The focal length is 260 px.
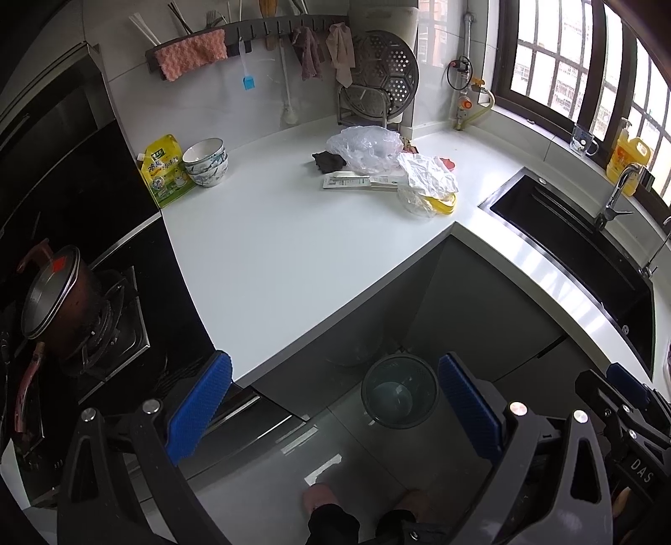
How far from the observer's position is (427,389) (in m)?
0.838

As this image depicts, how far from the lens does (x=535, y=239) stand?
434mm

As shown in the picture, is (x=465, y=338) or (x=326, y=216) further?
(x=465, y=338)

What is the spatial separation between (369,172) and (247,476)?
1.158 meters

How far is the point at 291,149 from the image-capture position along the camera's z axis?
68.2 centimetres

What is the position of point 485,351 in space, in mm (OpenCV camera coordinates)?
(418, 198, 611)

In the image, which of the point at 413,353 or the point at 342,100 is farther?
the point at 413,353

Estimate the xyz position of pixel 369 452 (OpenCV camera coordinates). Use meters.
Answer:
(0.136, 0.680, 0.849)

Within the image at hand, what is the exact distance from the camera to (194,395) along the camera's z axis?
74mm

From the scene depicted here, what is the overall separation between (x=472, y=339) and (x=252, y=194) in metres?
0.683

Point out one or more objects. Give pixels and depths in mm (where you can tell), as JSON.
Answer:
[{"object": "white countertop", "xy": [273, 243], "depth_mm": 441}, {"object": "crumpled clear plastic bag", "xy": [364, 145]}]

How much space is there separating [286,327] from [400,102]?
0.667m

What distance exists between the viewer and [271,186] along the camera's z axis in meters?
0.557

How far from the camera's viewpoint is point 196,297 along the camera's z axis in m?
0.379

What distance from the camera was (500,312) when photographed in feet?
1.633

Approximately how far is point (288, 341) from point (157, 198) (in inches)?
21.47

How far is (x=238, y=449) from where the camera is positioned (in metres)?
0.588

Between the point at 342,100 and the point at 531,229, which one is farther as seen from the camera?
the point at 342,100
